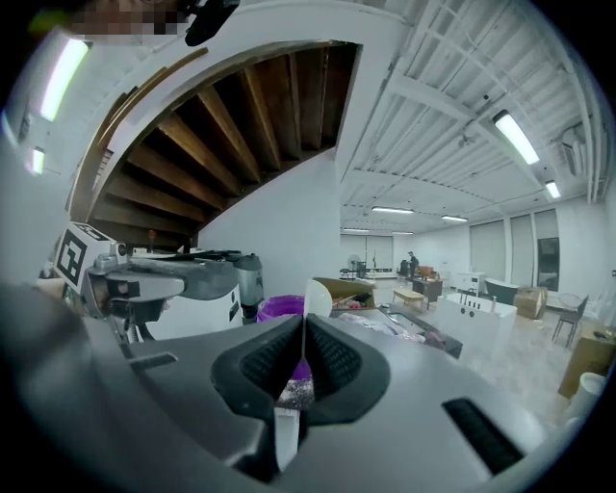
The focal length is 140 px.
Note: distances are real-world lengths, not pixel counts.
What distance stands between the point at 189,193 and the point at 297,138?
3.719 feet

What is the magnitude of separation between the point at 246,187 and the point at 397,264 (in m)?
4.924

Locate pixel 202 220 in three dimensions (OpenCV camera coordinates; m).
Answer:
(-1.283, -0.305, 1.496)

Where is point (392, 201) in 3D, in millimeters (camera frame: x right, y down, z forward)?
(2132, -1134, 3385)

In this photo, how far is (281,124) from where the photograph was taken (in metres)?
1.042

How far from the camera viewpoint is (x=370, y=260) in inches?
180.08

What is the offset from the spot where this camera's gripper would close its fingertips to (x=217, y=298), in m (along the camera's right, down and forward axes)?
(-0.339, 0.143, 0.364)

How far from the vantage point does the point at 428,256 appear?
4.123m

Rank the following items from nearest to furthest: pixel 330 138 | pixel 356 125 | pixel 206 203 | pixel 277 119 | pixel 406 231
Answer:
pixel 277 119 → pixel 356 125 → pixel 206 203 → pixel 330 138 → pixel 406 231

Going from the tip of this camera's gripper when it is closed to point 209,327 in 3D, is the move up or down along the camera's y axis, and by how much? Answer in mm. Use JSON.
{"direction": "down", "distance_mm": 237}

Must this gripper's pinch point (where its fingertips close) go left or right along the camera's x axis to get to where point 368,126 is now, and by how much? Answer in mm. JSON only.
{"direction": "right", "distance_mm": 573}

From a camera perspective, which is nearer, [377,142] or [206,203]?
[206,203]

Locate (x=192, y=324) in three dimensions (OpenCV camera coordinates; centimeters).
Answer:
(-39.4, 26.6, 37.0)

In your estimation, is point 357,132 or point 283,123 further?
point 357,132

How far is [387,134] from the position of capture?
4.620 feet

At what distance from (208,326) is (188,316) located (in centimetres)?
8.1

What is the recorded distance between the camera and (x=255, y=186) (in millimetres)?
1573

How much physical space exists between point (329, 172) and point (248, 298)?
166.3 centimetres

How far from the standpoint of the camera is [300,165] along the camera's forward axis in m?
1.650

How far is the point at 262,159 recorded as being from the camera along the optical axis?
4.401 ft

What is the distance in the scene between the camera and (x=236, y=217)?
1.590 meters

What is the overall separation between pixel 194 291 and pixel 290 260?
129.4 cm

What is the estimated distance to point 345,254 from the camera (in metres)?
4.547

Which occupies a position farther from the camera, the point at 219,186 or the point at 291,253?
the point at 291,253

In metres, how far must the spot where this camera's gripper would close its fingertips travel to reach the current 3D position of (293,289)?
1.675

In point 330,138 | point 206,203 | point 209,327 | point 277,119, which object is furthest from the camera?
point 330,138

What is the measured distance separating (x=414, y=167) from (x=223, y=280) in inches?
115.72
